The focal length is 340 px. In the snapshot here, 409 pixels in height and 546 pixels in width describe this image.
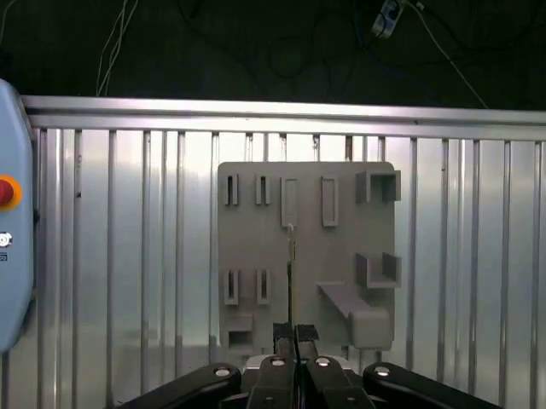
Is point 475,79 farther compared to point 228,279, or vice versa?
point 475,79

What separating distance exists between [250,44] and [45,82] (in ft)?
2.49

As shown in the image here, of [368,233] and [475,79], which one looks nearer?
[368,233]

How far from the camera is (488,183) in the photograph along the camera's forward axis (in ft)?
1.35

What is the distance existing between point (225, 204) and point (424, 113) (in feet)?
0.86

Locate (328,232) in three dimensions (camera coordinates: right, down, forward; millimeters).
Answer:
(66, 26, 396)

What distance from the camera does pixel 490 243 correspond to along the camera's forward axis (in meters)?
0.41

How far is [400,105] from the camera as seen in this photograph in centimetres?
125.9

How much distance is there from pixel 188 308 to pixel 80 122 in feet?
0.82

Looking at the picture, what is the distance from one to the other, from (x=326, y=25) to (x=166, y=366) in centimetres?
125.8

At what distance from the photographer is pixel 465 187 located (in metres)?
0.41

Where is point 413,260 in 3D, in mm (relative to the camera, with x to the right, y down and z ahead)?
(172, 62, 408)

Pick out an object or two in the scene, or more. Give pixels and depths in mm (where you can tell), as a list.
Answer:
- ram (290, 256)
- grey holder plate (257, 231): 393 mm

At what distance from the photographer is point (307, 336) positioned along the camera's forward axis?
148 mm

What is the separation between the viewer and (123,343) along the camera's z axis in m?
0.39

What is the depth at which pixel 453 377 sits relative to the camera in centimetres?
41.0

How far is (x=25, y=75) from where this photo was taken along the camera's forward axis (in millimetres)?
1219

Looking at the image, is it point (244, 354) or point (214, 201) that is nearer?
point (244, 354)
